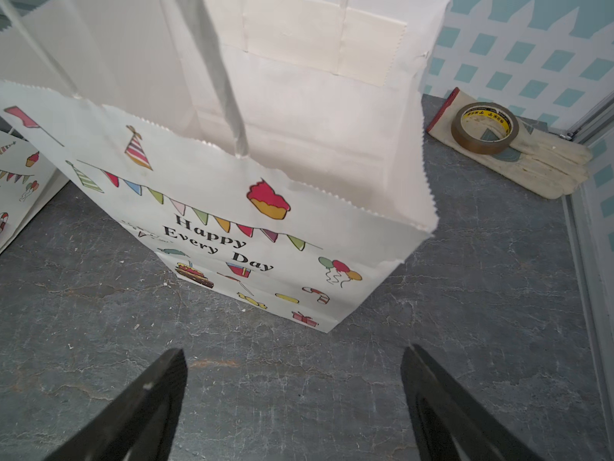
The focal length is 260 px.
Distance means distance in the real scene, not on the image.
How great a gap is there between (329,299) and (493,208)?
1.194 ft

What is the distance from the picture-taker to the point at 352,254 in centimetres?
12.4

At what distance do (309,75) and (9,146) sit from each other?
21.00 inches

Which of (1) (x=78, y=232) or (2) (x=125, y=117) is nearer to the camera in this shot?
(2) (x=125, y=117)

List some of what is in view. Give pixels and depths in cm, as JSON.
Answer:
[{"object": "work glove", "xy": [544, 167], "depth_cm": 45.0}, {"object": "tape roll", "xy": [483, 128], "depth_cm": 48.2}]

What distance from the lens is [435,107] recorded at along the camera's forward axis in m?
0.52

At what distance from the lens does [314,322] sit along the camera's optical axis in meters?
0.29

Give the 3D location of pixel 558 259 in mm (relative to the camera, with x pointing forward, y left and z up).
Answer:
(393, -360, -39)

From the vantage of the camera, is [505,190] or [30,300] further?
[505,190]

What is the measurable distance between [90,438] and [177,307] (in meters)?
0.29

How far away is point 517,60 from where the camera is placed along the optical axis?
0.47 meters

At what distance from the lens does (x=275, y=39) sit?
20.7cm

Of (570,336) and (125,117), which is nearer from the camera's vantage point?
(125,117)

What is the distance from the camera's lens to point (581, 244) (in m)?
0.41

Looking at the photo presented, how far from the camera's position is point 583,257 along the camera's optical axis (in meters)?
0.40

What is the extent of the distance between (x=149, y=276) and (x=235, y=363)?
0.521 feet

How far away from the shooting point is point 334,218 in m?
0.10

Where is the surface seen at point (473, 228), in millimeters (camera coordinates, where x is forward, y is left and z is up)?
(403, -249, 4)
